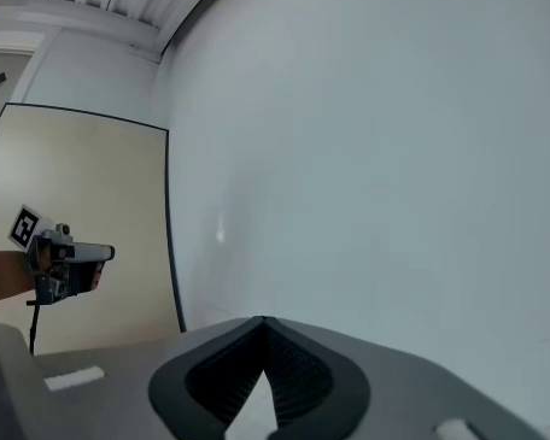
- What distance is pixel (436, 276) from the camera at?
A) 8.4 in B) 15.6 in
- A
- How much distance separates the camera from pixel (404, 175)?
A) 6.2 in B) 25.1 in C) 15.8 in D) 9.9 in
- D
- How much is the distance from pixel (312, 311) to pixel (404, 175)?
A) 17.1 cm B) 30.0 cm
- B
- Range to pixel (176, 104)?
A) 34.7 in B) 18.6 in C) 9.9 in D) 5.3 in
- A
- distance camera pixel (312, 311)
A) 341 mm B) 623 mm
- A
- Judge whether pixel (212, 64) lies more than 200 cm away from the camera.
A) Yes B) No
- B
